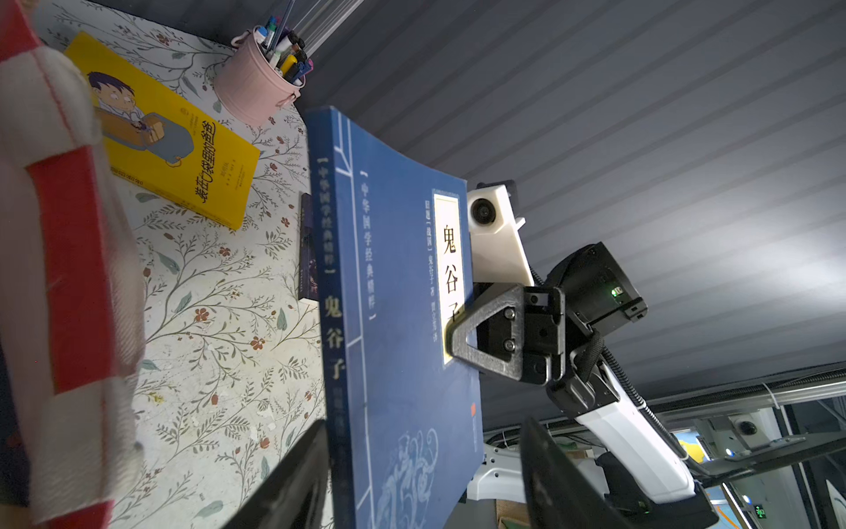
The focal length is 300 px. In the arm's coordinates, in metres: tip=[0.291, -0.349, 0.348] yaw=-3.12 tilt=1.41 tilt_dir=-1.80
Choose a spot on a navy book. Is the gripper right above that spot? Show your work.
Navy book: at (392, 234)
Where the gripper would land: (66, 527)
Offset right in the picture ≈ -0.030 m, after correcting for the viewing angle (in raw pixels, the point is right of the landing spot)
Offset up in the picture ≈ 0.061 m
Picture right, in the arm's axes = (cos(yaw), sin(yaw)) = (cos(-3.12), sin(-3.12)) = (-1.000, -0.022)
Picture up, in the arm's axes = (-sin(yaw), cos(yaw)) = (0.022, -1.000)
Move = offset right × picture right + offset up × picture up = -0.030 × (-1.000, -0.022) + 0.061 × (0.022, -1.000) = (0.031, -0.060) m
New position = tip + move = (0.291, -0.349) + (0.031, -0.060) = (0.322, -0.409) m
Length of the move = √(0.031² + (-0.060)²) = 0.068 m
Lined up (within 0.02 m)? 0.068 ≥ 0.02, so no
